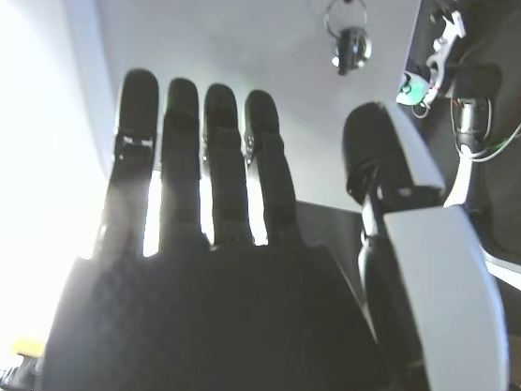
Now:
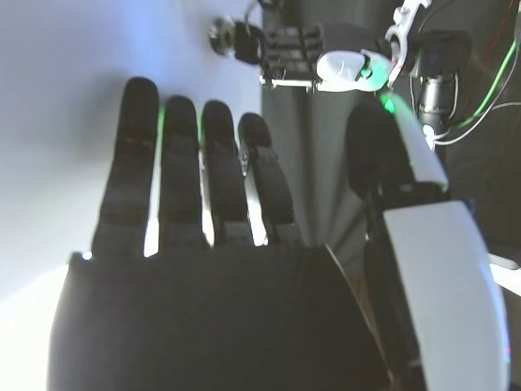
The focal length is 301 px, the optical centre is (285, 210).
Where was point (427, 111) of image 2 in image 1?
[463, 132]
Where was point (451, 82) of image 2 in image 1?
[484, 107]
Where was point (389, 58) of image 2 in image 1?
[427, 80]
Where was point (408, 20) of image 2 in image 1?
[446, 49]
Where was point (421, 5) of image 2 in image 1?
[457, 36]
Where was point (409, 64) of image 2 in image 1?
[445, 87]
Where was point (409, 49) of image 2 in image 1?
[445, 74]
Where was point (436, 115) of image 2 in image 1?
[471, 135]
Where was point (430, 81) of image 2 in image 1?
[465, 105]
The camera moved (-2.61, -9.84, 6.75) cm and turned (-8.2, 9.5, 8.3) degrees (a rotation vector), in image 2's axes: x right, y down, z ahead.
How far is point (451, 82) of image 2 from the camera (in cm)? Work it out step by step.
Match in image 1: (484, 107)
Lens distortion: too large to triangulate
Depth ≈ 42.5 cm
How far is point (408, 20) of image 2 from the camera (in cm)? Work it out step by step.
Match in image 1: (446, 49)
Lens distortion: too large to triangulate
Depth ≈ 36.5 cm
